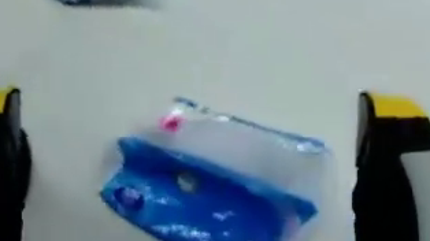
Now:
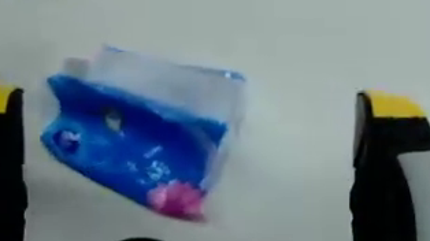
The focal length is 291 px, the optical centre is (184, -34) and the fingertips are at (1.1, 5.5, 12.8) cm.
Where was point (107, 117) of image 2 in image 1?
[179, 178]
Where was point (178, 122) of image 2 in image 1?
[264, 196]
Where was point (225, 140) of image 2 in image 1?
[314, 217]
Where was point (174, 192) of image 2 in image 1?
out of view
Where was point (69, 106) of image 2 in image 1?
[135, 163]
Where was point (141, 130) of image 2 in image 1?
[217, 195]
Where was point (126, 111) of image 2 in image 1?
[203, 177]
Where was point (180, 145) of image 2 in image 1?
[257, 212]
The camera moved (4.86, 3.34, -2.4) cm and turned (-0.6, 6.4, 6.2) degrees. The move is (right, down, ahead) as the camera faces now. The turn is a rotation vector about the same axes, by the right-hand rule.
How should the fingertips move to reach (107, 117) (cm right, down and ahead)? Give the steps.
Match in image 1: (179, 178)
Lens distortion: too large to triangulate
Depth by eye ≈ 18.1 cm
Right of the camera ≈ -5.5 cm
Down from the camera ≈ 10.6 cm
Offset = (right, down, depth) − fingertips = (-5.5, 10.6, 18.1) − (1.1, 5.5, 12.8) = (-6.6, 5.1, 5.3) cm
Would the fingertips close on that exact spot? no
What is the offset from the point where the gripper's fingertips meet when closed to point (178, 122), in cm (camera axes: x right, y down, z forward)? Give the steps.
Match in image 1: (264, 196)
Lens distortion: too large to triangulate
Depth by eye ≈ 15.5 cm
Right of the camera ≈ -0.4 cm
Down from the camera ≈ 9.2 cm
Offset = (right, down, depth) − fingertips = (-0.4, 9.2, 15.5) − (1.1, 5.5, 12.8) = (-1.5, 3.7, 2.7) cm
Would the fingertips close on that exact spot? no
